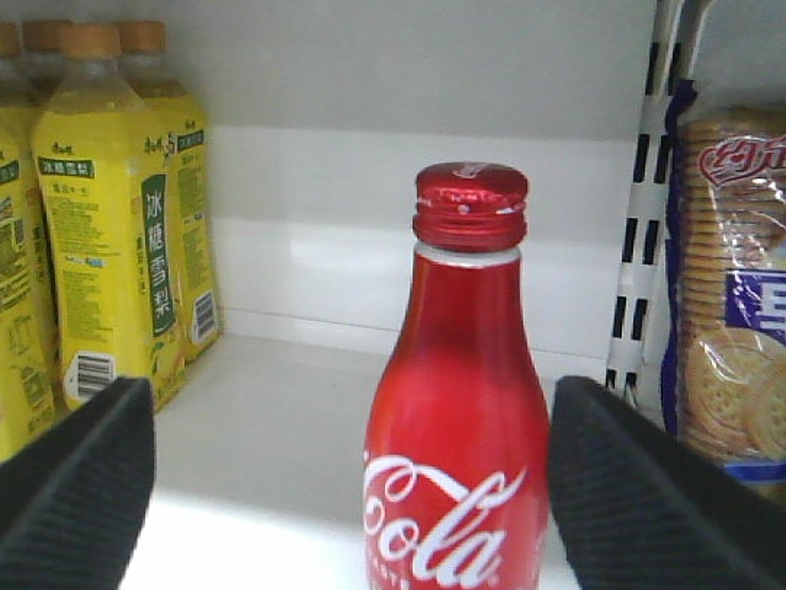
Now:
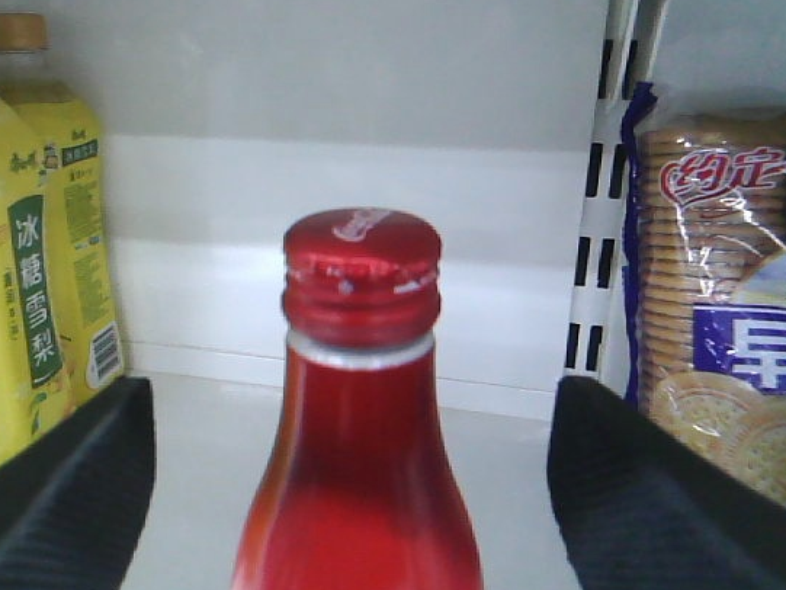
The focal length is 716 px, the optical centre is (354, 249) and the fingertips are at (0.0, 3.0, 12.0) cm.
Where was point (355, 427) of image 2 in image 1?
[465, 308]
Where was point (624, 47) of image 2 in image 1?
[668, 49]
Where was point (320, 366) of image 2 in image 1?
[440, 265]
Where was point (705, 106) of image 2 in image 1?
[740, 100]
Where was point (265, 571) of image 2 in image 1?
[399, 410]
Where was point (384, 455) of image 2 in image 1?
[486, 330]
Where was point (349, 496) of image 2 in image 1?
[460, 358]
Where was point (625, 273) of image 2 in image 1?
[667, 246]
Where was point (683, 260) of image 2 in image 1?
[718, 233]
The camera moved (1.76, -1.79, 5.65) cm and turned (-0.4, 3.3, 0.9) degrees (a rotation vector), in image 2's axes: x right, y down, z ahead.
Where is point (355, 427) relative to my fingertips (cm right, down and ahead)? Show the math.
Match in image 1: (465, 308)
Lens distortion: small
With the camera's turn undone = (465, 308) rotated by (0.4, -3.3, -0.9) degrees = (424, 301)
Parallax in y = 301 − 427 = -126 px
Pixels from centre = 301 − 249 = 52 px
Depth = (focal length × move down − pixels from centre × move ahead) ÷ parallax = (716 × (-1.79) − 52 × 5.65) ÷ (-126) = (-1281.64 − 293.8) ÷ (-126) = -1575.44 ÷ (-126) = 12.5 cm
Right of the camera = (x − centre x) × depth ÷ focal length = (355 − 354) × 12.5 ÷ 716 = 0.0 cm
Down from the camera = (y − centre y) × depth ÷ focal length = (427 − 249) × 12.5 ÷ 716 = 3.1 cm
Offset = (right, down, depth) − fingertips = (0.0, 3.1, 12.5) − (0.0, 3.0, 12.0) = (0.0, 0.1, 0.5) cm
If I closed now, would that point be between the fingertips? yes
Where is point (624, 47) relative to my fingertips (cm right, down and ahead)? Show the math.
Match in image 1: (668, 49)
Lens distortion: small
With the camera's turn undone = (668, 49) rotated by (0.4, -3.3, -0.9) degrees = (617, 44)
Parallax in x = 617 − 624 = -7 px, too small to triangulate
Depth ≈ 32.0 cm
Right of the camera ≈ 11.9 cm
Down from the camera ≈ -9.0 cm
Offset = (right, down, depth) − fingertips = (11.9, -9.0, 32.0) − (0.0, 3.0, 12.0) = (11.9, -12.0, 20.0) cm
If I closed now, would that point be between the fingertips? no
